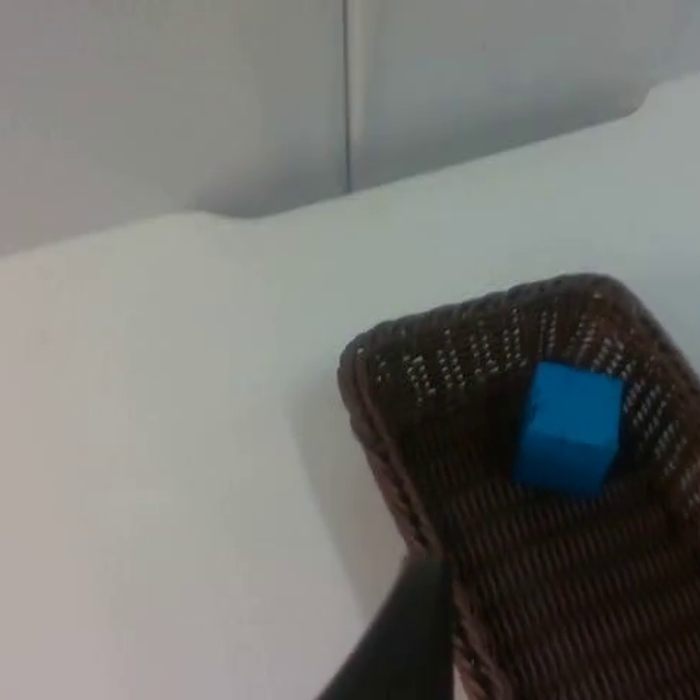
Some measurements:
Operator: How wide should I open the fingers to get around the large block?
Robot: 5.3 cm
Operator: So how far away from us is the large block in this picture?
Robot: 48.0 cm
